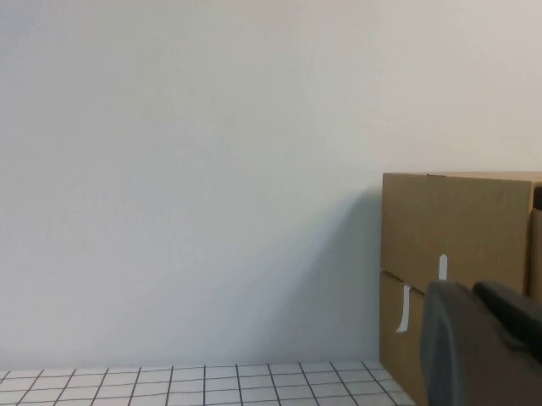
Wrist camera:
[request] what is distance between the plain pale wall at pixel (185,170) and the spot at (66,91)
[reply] ~14.9 centimetres
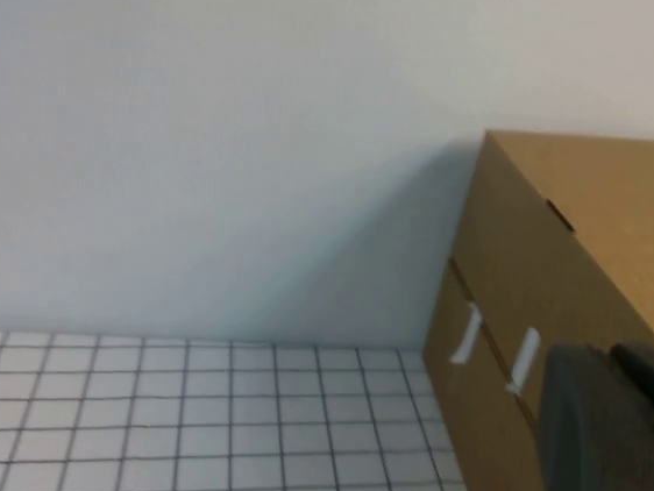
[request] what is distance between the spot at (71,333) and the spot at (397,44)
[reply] ~44.4 centimetres
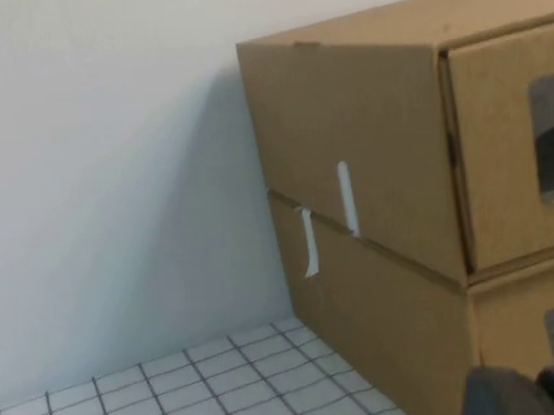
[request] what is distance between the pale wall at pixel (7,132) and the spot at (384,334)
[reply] ~35.4 centimetres
